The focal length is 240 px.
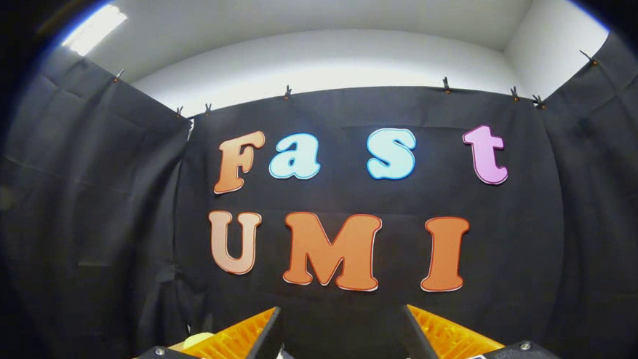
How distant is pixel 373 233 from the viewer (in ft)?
2.648

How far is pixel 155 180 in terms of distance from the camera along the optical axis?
1141 mm

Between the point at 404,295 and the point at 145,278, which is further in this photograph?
the point at 145,278

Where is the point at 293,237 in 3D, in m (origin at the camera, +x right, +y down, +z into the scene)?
(-0.102, 0.255, 0.905)

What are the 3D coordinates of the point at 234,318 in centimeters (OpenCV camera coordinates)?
(-41.3, 71.1, 87.4)

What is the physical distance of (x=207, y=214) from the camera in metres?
1.122

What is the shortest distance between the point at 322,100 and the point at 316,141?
0.897 feet

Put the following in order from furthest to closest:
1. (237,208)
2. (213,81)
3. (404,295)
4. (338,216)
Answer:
1. (213,81)
2. (237,208)
3. (338,216)
4. (404,295)

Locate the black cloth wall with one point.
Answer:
[86, 232]

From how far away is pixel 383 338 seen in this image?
646 millimetres

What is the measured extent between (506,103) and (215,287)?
1.718 metres

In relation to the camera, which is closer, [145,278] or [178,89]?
[145,278]

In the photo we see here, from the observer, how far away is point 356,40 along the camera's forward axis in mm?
1581

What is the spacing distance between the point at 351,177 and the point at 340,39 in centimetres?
148.7

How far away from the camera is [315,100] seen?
3.708ft

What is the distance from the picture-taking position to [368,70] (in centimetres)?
140.6

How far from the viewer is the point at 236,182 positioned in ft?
3.659

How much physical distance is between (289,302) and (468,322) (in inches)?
27.37
